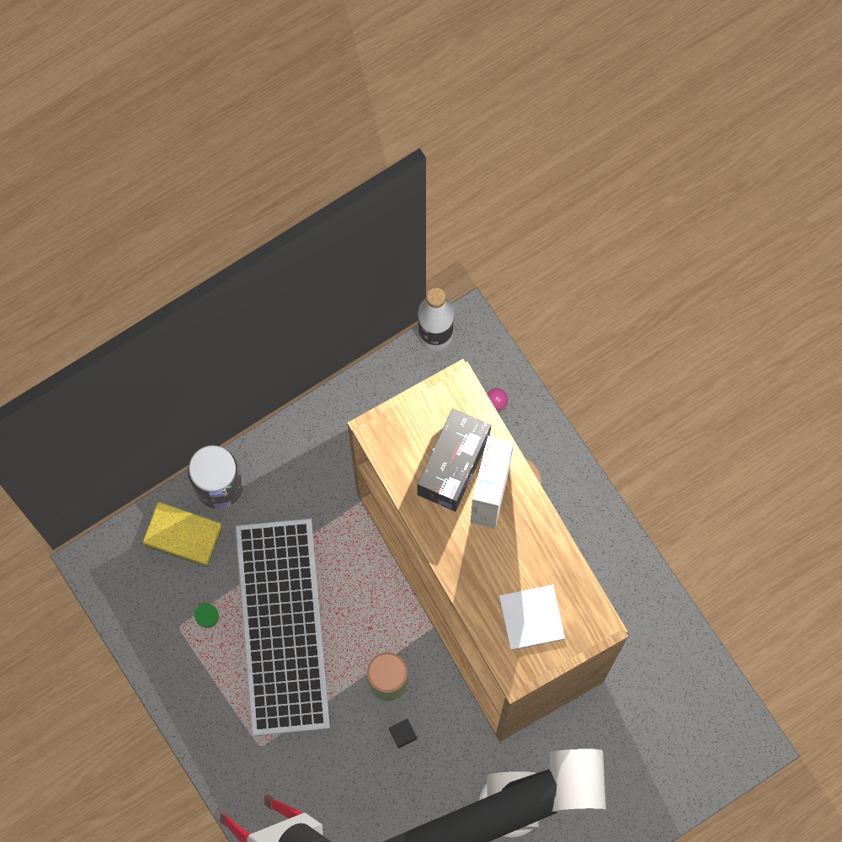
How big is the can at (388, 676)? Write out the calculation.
Real size: about 6.4 cm
Endpoints: (367, 676), (407, 676)
Apparent size = 407 - 367 = 40 px
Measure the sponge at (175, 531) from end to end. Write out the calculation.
Real size: about 11.6 cm
Endpoints: (150, 523), (215, 545)
Apparent size = sqrt((215 - 150)^2 + (545 - 523)^2) = 69 px
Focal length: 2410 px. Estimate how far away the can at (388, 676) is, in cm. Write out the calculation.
Depth = focal length * real size / apparent size = 2410 * 6.4 / 40 = 385.6 cm
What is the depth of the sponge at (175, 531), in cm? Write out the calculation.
Depth = focal length * real size / apparent size = 2410 * 11.6 / 69 = 405.2 cm
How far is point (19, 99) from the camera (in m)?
5.054
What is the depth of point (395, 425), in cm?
362.4
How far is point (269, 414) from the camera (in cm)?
489.2
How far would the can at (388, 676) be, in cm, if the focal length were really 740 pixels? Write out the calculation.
Depth = focal length * real size / apparent size = 740 * 6.4 / 40 = 118.4 cm
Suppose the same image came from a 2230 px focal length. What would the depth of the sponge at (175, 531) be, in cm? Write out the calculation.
Depth = focal length * real size / apparent size = 2230 * 11.6 / 69 = 374.9 cm
